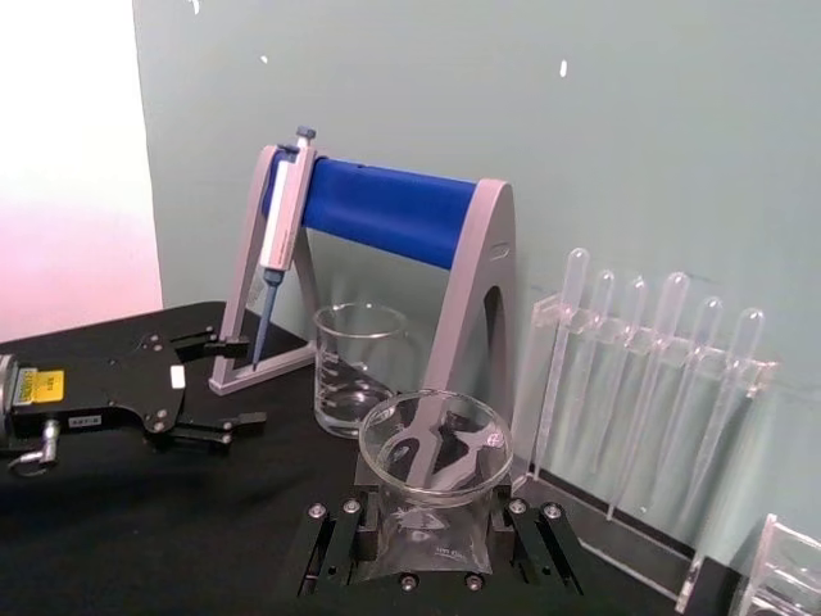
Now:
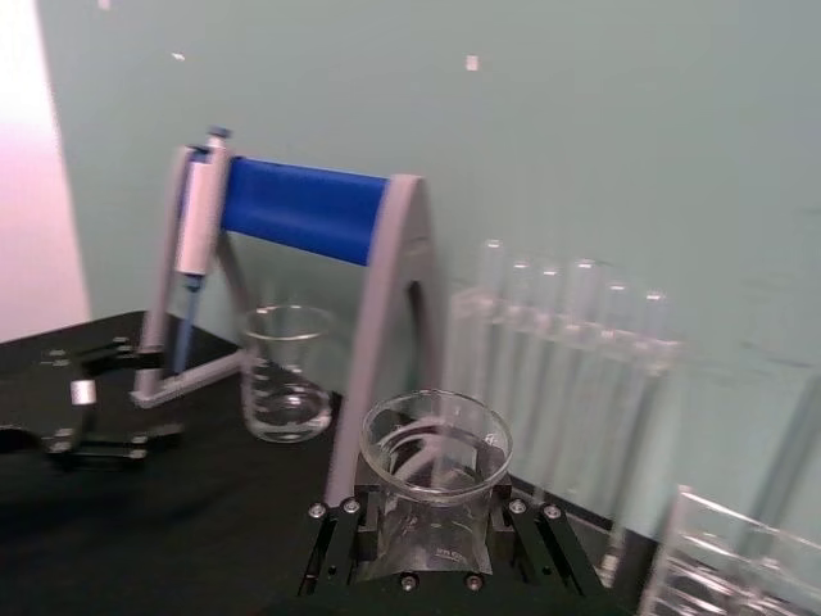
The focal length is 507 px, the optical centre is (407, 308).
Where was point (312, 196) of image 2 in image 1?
[396, 198]
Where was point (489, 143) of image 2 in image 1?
[577, 149]
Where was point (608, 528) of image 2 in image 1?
[689, 553]
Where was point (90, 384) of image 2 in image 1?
[182, 369]
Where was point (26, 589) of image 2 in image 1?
[120, 556]
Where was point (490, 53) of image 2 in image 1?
[583, 57]
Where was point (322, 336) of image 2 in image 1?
[391, 336]
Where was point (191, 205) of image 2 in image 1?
[276, 203]
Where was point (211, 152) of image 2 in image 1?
[298, 151]
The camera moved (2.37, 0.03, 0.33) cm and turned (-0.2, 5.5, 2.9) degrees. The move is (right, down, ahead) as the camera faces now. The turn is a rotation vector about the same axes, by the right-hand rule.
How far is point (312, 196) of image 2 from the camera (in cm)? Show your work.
In image 1: (396, 198)
Lens distortion: small
With the camera's turn undone = (396, 198) rotated by (0.2, -5.5, -2.9) degrees = (341, 197)
Disparity in x = 341 - 312 = 29 px
Pixels from centre = 341 - 407 = -66 px
Depth = (focal length * move right - pixels from centre * move ahead) / disparity = (507 * 2.37 - (-66) * 0.33) / 29 = (1201.59 - (-21.78)) / 29 = 1223.37 / 29 = 42.2 cm
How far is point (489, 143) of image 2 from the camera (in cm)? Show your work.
In image 1: (577, 149)
Lens distortion: small
With the camera's turn undone = (577, 149) rotated by (0.2, -5.5, -2.9) degrees = (517, 144)
Disparity in x = 517 - 489 = 28 px
Pixels from centre = 517 - 407 = 110 px
Depth = (focal length * move right - pixels from centre * move ahead) / disparity = (507 * 2.37 - 110 * 0.33) / 28 = (1201.59 - 36.3) / 28 = 1165.29 / 28 = 41.6 cm
